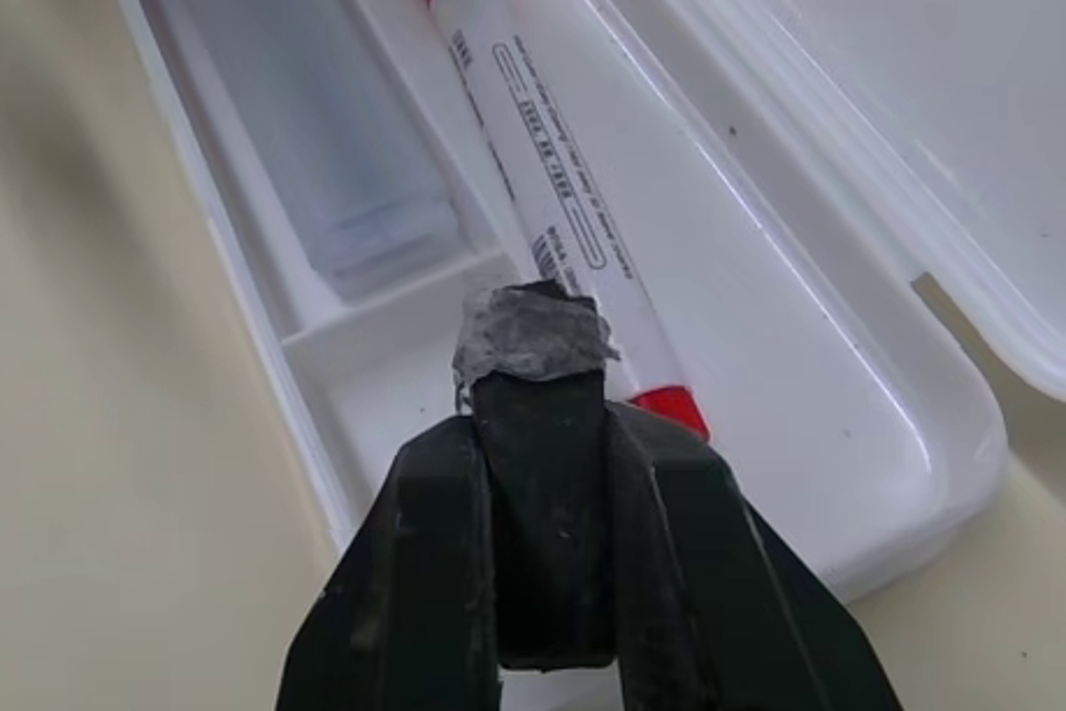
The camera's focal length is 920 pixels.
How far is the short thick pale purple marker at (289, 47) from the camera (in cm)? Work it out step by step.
Real size ≈ 2.9 cm
Edge pixels: (224, 81), (353, 16)
Size in the image = √((353 − 224)² + (81 − 16)²) = 144 px
Distance from the camera = focal length × real size ÷ size in the image = 920 × 2.9 ÷ 144 = 18.5 cm
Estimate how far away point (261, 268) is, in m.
0.165
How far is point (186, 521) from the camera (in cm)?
14.6
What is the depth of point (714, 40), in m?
0.168
